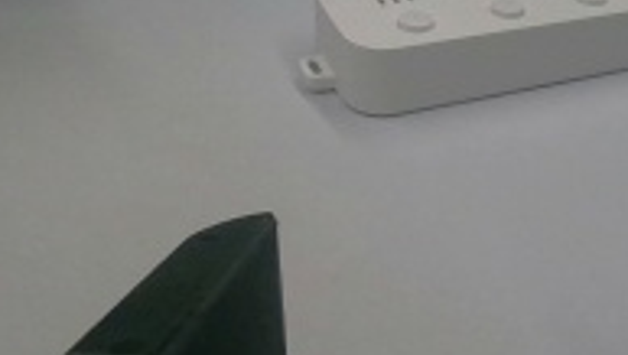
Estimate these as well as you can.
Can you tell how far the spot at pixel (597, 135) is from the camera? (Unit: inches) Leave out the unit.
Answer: 10.8
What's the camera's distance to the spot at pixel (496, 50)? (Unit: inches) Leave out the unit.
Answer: 11.1
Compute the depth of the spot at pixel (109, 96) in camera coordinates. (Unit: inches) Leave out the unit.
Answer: 12.0
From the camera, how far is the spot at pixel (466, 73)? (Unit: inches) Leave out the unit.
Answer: 11.2
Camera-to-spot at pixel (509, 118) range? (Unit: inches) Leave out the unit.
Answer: 11.3
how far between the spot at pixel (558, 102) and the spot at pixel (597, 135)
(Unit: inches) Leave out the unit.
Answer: 1.0
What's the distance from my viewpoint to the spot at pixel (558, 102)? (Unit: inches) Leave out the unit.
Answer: 11.6
